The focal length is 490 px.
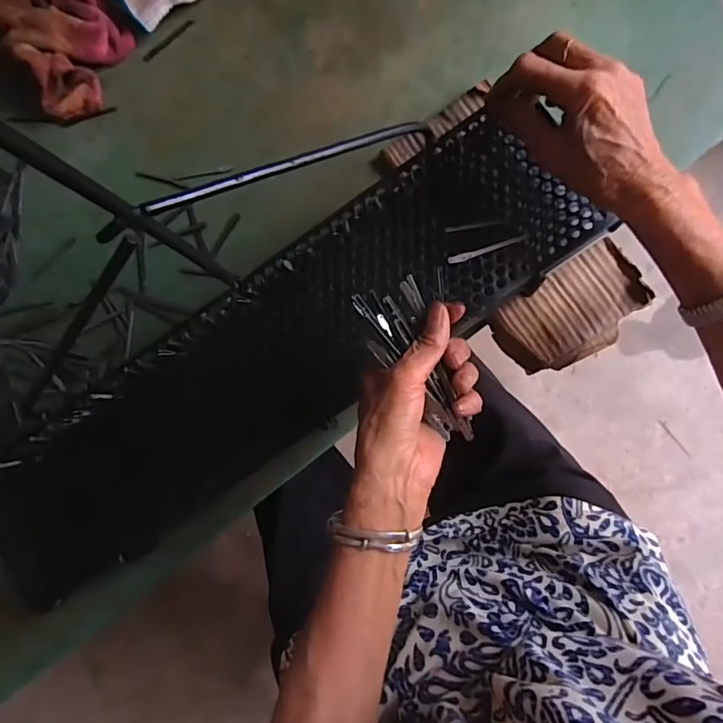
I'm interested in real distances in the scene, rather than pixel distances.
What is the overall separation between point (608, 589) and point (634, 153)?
32.7 centimetres

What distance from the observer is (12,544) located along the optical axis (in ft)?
1.38

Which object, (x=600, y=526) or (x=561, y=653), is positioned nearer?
(x=561, y=653)

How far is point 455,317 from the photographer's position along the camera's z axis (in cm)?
34.7

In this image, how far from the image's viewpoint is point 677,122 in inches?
18.75

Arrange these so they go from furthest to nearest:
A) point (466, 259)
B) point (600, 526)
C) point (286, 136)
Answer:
1. point (286, 136)
2. point (600, 526)
3. point (466, 259)

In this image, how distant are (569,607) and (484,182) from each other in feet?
1.14

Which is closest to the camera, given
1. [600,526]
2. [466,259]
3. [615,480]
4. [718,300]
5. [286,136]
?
[718,300]

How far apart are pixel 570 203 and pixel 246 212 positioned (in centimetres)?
30.4

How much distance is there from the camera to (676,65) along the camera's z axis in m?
0.48

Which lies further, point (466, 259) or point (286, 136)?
point (286, 136)

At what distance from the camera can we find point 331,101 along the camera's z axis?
514 mm

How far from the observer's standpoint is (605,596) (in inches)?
15.31

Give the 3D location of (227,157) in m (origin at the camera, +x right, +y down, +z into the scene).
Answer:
(-0.141, -0.213, 0.517)

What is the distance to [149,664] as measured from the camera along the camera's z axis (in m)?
1.05

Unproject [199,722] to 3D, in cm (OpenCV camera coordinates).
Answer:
(-36.6, 81.1, 108.7)

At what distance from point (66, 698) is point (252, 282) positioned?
1.15 m

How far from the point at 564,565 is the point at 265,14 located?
61.8 cm

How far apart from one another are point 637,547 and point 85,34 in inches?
29.18

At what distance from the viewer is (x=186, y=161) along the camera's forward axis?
0.52m

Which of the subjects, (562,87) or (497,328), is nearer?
(562,87)

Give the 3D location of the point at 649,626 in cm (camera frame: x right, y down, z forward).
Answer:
(21.7, 20.0, 37.6)

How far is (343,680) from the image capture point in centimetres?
30.6
